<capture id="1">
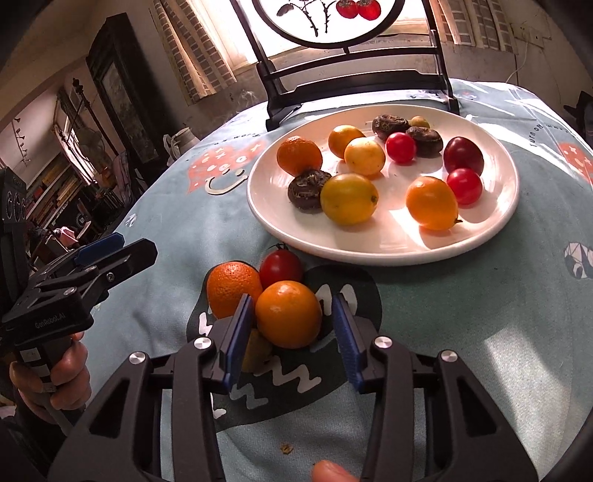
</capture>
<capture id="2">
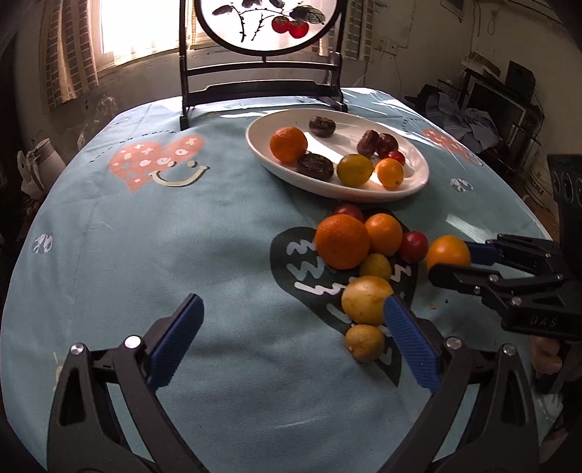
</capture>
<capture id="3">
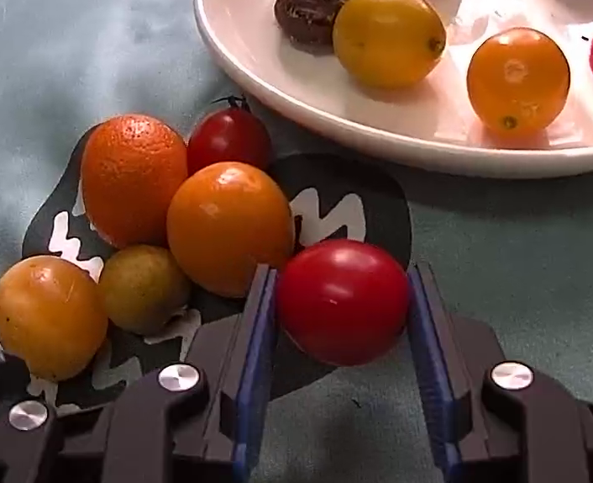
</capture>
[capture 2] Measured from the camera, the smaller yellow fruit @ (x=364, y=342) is 5 inches away.
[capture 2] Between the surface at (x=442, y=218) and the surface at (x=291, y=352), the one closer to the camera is the surface at (x=291, y=352).
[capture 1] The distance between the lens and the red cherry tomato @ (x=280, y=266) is 6 inches.
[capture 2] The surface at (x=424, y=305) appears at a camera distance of 7 inches.
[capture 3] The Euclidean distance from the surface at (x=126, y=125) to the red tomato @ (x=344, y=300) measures 4 inches.
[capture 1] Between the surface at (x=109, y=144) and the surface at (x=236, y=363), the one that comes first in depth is the surface at (x=236, y=363).
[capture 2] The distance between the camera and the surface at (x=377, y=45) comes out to 33 inches.
